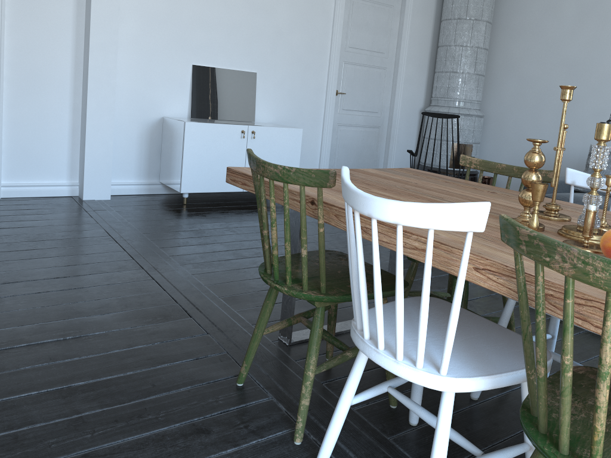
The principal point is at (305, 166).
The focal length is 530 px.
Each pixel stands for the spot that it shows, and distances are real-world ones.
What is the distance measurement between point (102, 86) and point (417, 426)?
368 cm

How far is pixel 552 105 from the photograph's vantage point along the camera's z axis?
5.92m

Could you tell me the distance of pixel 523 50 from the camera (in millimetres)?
6226

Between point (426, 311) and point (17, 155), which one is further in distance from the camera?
point (17, 155)

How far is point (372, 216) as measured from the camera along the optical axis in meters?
1.15

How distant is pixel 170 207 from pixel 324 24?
2.67 meters

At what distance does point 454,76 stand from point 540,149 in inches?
202

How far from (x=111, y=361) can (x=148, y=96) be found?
10.7 ft

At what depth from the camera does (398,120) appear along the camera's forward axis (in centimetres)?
656

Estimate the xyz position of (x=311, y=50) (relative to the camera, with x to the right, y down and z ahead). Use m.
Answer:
(0.06, -1.25, 5.70)

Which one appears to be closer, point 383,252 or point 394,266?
point 394,266

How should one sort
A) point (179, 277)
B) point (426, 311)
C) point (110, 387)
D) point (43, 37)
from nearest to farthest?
point (426, 311)
point (110, 387)
point (179, 277)
point (43, 37)

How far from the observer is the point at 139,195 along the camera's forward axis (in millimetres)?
4814

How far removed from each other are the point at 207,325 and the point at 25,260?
49.6 inches

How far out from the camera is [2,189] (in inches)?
166

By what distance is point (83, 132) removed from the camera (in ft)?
14.4

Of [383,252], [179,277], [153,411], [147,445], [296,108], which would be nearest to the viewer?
[147,445]

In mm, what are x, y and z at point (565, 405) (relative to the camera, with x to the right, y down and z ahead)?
(438, 403, 884)

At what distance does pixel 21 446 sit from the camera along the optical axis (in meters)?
1.43

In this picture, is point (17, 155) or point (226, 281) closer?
point (226, 281)

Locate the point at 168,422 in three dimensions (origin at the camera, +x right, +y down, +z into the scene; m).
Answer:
(-0.42, 0.78, 1.59)

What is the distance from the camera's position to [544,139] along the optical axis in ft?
19.7

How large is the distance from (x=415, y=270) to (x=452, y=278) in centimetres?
28
